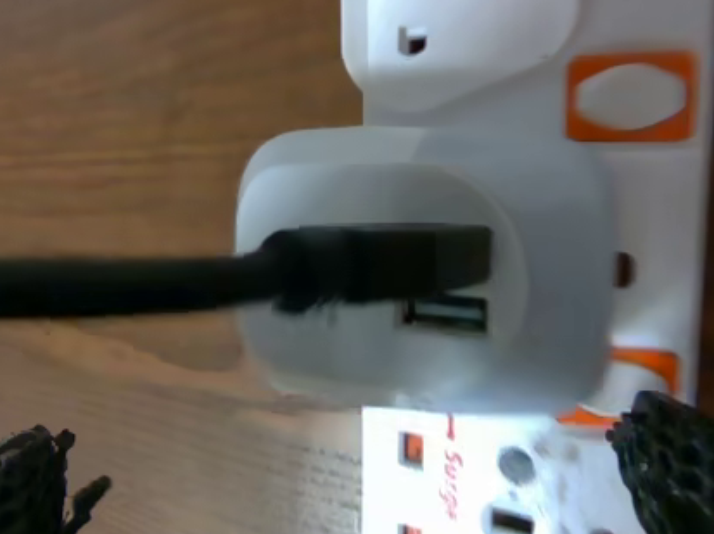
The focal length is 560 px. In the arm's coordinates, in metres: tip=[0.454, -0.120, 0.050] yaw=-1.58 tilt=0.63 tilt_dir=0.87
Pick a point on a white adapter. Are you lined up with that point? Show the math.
White adapter: at (389, 355)
Where the gripper would land if it went straight down: (400, 406)
Offset right in the picture ≈ 0.012 m
Offset up in the picture ≈ 0.020 m
Picture right, in the arm's axes = (cos(yaw), sin(yaw)) = (cos(-1.58), sin(-1.58)) = (-0.009, -1.000)
Picture up, in the arm's axes = (-sin(yaw), cos(yaw)) = (1.000, -0.009)
Move = offset right × picture right + offset up × picture up = 0.012 × (-0.009, -1.000) + 0.020 × (1.000, -0.009) = (0.020, -0.012) m
Target = tip + move = (0.454, -0.120) + (0.020, -0.012) = (0.474, -0.132) m
Distance to move = √(0.020² + (-0.012)²) = 0.023 m
Lined up (within 0.02 m)? 0.023 ≥ 0.02, so no
